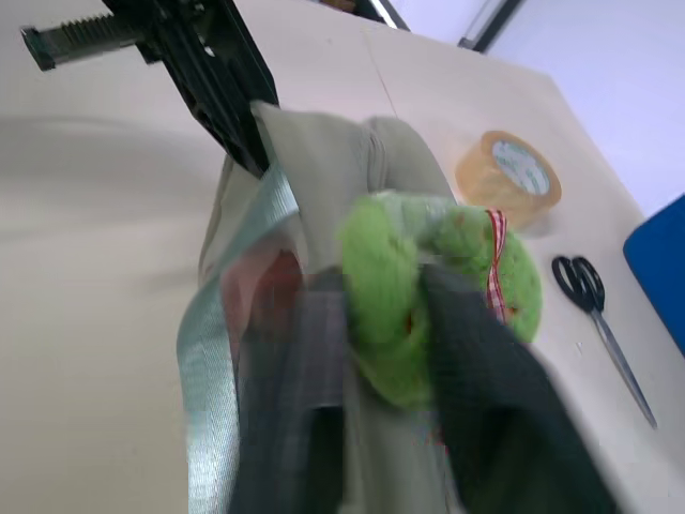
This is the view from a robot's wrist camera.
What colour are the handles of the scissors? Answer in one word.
Black
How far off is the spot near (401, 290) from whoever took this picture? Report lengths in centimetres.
8.7 cm
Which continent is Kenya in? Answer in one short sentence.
Kenya is in Africa.
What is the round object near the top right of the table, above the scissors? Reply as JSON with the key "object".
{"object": "roll of tape"}
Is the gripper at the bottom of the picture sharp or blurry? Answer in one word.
Blurry
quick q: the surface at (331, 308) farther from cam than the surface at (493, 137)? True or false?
false
